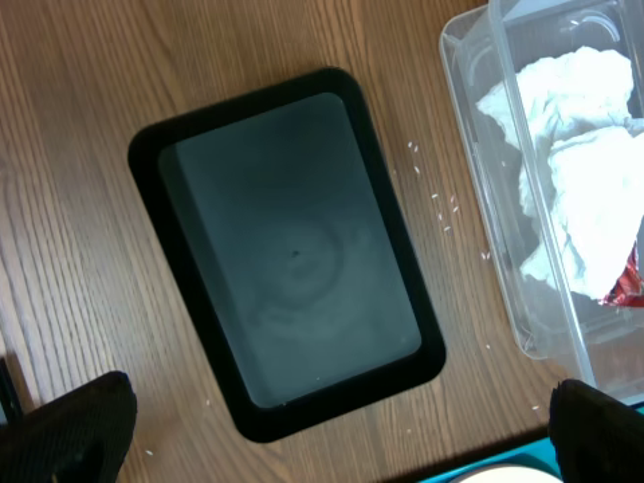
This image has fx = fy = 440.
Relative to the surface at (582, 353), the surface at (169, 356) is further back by 0.09 m.
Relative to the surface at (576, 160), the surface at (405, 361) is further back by 0.06 m.
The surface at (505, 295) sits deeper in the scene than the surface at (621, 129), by 0.07 m.
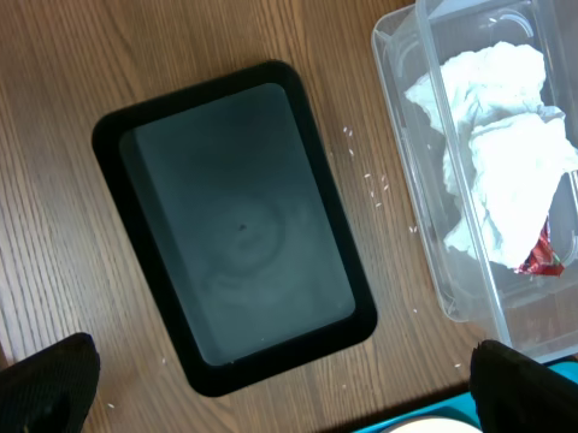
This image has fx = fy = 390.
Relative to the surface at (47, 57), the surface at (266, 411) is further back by 0.06 m.
